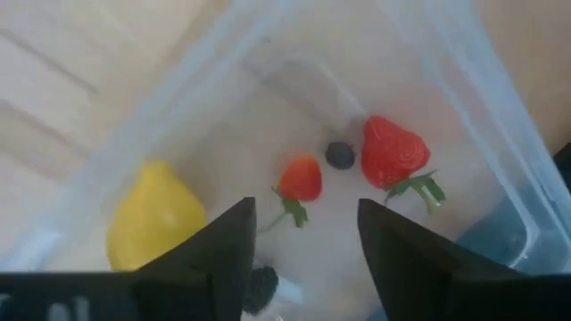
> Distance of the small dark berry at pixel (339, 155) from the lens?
15.2 cm.
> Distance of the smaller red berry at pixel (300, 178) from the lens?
15.1 cm.
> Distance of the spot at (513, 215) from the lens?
19.4 cm.
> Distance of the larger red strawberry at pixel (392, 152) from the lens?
13.1 cm.
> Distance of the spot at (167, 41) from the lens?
12.3 cm.
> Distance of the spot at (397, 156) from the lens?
13.0 cm.
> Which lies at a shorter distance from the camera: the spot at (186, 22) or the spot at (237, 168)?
The spot at (186, 22).
